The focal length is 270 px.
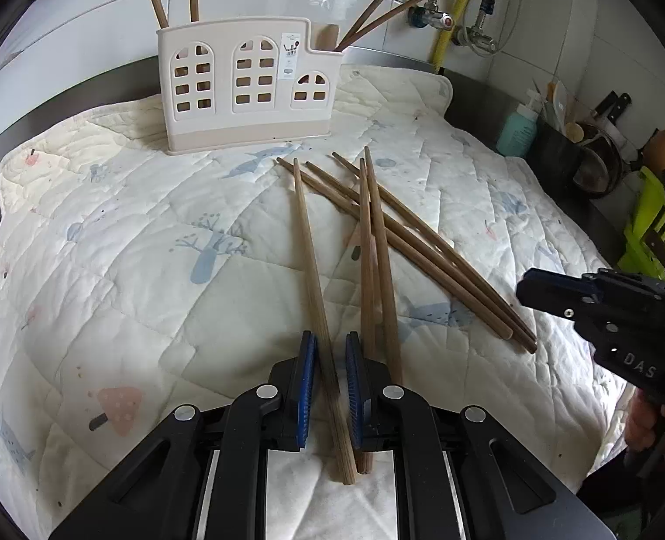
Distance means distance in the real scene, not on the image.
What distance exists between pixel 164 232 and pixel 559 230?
0.416 meters

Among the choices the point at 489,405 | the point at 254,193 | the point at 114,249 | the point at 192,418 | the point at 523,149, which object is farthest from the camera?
the point at 523,149

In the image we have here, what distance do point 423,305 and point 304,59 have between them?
0.822ft

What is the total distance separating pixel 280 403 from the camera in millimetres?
77

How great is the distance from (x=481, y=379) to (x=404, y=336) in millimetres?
52

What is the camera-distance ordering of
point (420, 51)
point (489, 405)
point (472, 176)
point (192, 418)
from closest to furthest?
point (192, 418)
point (489, 405)
point (472, 176)
point (420, 51)

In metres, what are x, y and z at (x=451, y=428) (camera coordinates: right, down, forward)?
(0.035, 0.047, 0.064)

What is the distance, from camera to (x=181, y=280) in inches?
5.40

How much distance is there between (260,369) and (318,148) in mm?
231

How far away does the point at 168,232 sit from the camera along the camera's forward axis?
0.159 metres

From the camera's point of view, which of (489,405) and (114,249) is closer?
(489,405)

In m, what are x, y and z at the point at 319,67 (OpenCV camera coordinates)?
(-0.013, -0.210, 0.221)

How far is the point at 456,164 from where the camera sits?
0.980 feet

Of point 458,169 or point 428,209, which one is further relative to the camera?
point 458,169

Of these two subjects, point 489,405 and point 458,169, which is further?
point 458,169

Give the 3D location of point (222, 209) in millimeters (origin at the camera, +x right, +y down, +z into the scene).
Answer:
(-80, -44, 181)

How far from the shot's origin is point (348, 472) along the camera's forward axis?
88 millimetres

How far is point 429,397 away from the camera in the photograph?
0.115 metres

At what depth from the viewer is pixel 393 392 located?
0.076 meters

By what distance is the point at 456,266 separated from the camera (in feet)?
0.565

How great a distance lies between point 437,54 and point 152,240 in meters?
0.538

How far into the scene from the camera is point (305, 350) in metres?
0.105

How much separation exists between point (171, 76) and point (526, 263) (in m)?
0.368
